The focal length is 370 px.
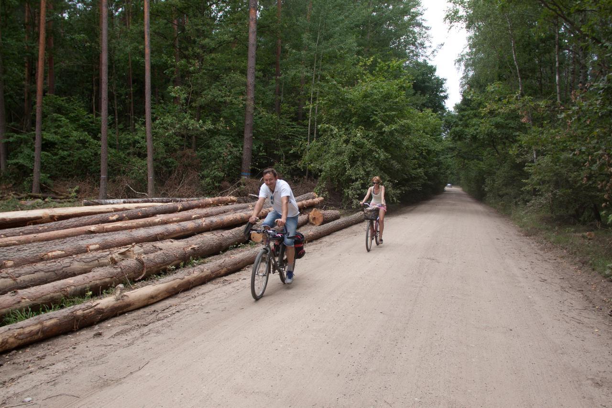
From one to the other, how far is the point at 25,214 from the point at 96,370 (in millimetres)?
7011

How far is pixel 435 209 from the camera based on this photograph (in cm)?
2206

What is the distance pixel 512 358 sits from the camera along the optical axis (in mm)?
3859

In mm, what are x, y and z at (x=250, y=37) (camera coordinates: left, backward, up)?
(2743, -18141, 8266)

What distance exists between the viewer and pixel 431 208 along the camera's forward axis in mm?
22750

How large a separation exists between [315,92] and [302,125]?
293 centimetres

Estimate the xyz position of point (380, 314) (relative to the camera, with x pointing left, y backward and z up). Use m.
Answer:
(-1.01, -4.94, -1.49)

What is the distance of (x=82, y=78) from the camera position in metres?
24.8

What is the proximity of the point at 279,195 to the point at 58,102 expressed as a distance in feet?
66.2

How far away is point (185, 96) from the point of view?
63.4ft

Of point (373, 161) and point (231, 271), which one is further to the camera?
point (373, 161)

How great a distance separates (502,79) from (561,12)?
14558mm

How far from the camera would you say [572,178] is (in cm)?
1196

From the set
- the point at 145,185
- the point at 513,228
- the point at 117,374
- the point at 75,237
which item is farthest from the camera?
the point at 145,185

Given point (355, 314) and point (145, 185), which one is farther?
point (145, 185)

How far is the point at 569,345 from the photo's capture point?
4.25m

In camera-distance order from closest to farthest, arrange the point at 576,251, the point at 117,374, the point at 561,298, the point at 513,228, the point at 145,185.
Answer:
the point at 117,374 < the point at 561,298 < the point at 576,251 < the point at 513,228 < the point at 145,185

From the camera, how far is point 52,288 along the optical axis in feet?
17.1

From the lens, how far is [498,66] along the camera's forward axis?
76.6 ft

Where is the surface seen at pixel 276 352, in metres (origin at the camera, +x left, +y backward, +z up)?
(0.31, -3.85, -1.57)

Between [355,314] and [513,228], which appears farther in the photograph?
[513,228]

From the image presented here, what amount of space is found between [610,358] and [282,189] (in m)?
4.59

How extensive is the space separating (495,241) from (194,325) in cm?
1000
